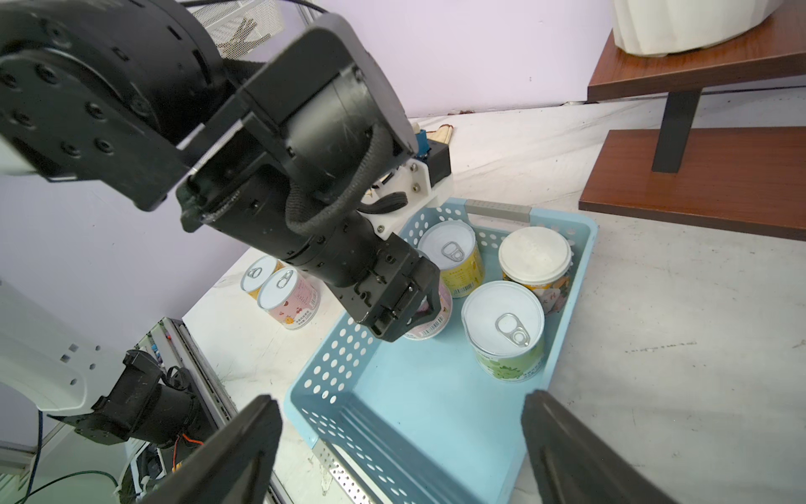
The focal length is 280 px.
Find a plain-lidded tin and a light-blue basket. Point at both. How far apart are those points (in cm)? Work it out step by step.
Plain-lidded tin: at (502, 312), depth ≈ 27.4 cm
Light-blue basket: at (404, 401), depth ≈ 31.8 cm
Offset in the image plane ≈ 14.0 cm
Depth offset = 31.8 − 27.4 = 4.4 cm
Total distance = √(offset in the image plane² + depth offset²) = √(14.0² + 4.4²) = 14.7 cm
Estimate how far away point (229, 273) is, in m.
0.66
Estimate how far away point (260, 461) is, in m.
0.09
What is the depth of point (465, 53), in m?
0.58
